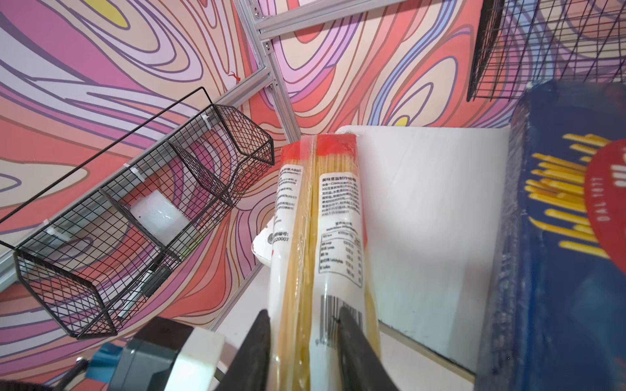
Give me the depth of point x=182, y=145. -> About 16.7 inches
For this photo, is point x=180, y=282 or point x=413, y=60 closer to the camera? -> Point x=413, y=60
Point x=346, y=267 and point x=290, y=226: which one is nearer to the camera? -> Point x=346, y=267
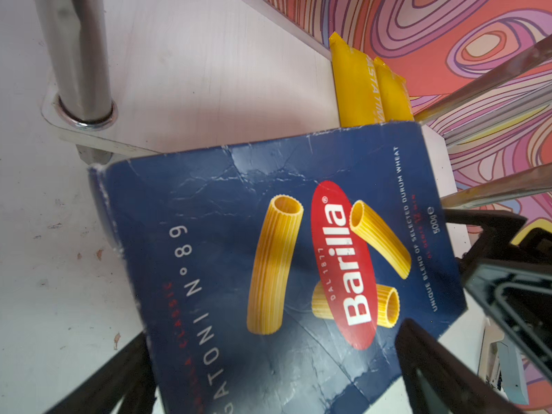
Give me the depth of point x=167, y=126. -> About 7.0 inches
For this photo, is point x=52, y=270 or point x=130, y=216 closer to the camera? -> Point x=130, y=216
Point x=534, y=108 and point x=14, y=205: which one is nearer to the camera? -> Point x=14, y=205
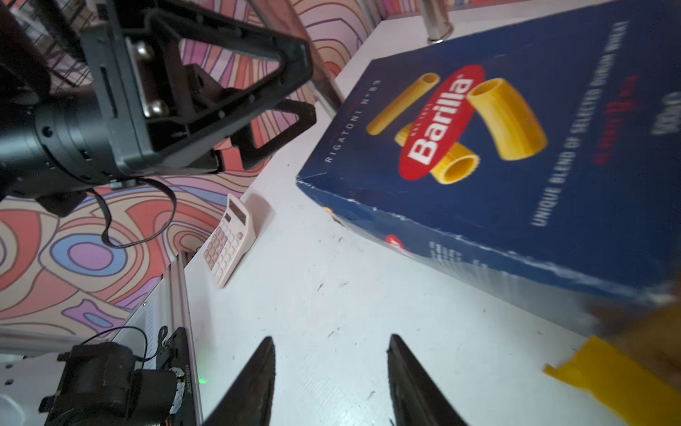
Give me the depth of point x=126, y=375. -> About 11.9 inches
For this photo, is point x=444, y=164 or point x=303, y=240 closer to the camera? -> Point x=444, y=164
Point x=355, y=280 and point x=518, y=37: which one is nearer to the camera? -> Point x=518, y=37
